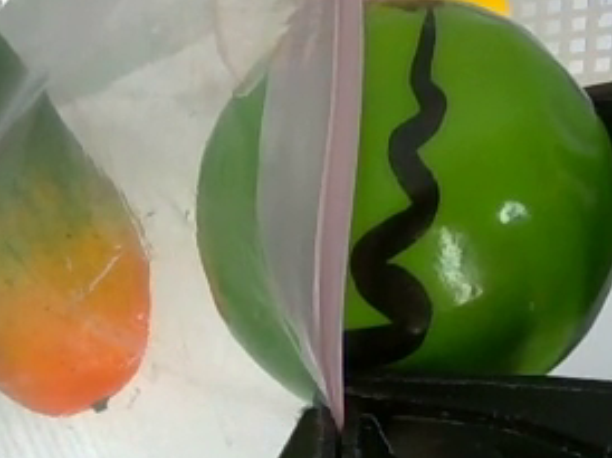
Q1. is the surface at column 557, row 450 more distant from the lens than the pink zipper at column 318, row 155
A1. no

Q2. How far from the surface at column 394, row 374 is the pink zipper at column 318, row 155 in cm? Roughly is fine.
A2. about 4 cm

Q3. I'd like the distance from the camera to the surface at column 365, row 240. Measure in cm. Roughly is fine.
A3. about 15 cm

